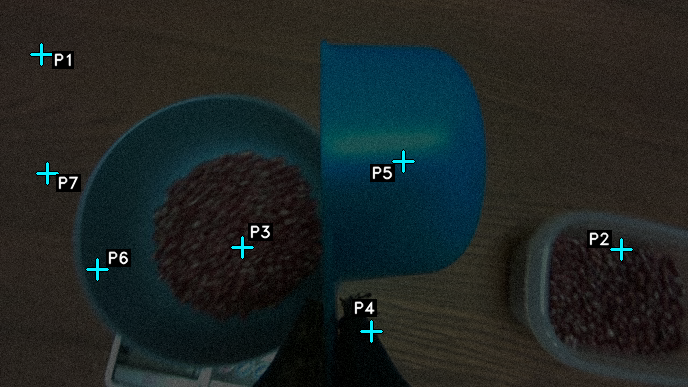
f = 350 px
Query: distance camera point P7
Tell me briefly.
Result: Point P7 appears at a camera distance of 306 millimeters.
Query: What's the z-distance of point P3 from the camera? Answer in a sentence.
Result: The distance from the camera to point P3 is 251 millimeters.
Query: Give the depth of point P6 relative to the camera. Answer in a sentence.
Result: The distance between the lens and point P6 is 208 millimeters.
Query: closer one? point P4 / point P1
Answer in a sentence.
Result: In the comparison between point P4 and point P1, the closer to the camera is point P4.
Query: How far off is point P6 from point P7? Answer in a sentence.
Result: Going straight from point P7 to point P6 covers 162 millimeters.
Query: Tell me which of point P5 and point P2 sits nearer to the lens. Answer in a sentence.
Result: When point P5 and point P2 are compared by distance to the camera, the closer is point P5.
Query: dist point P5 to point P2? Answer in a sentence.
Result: The distance separating point P5 and point P2 is roughly 318 millimeters.
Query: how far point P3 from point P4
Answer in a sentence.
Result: Point P4 lies at a distance from point P3 of about 194 millimeters.
